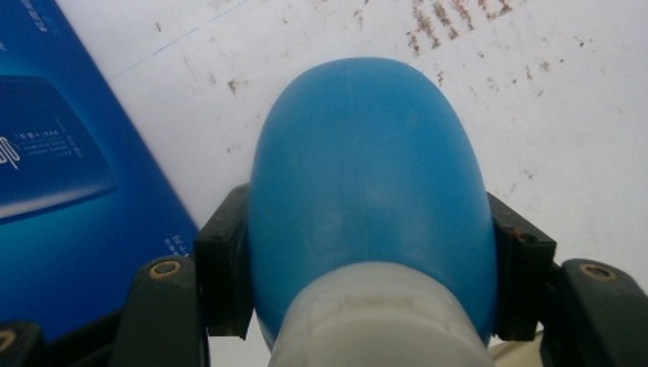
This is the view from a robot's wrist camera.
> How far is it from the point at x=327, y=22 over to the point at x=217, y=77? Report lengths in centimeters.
About 7.7 cm.
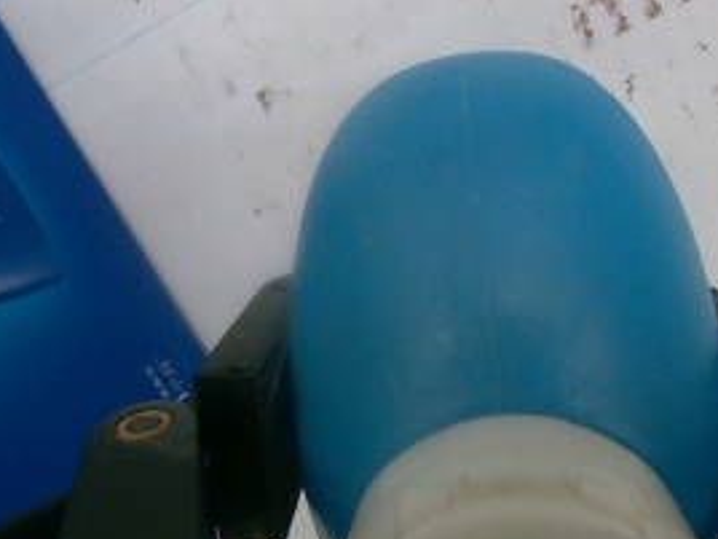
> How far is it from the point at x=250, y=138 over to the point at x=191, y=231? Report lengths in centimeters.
About 4.4 cm.
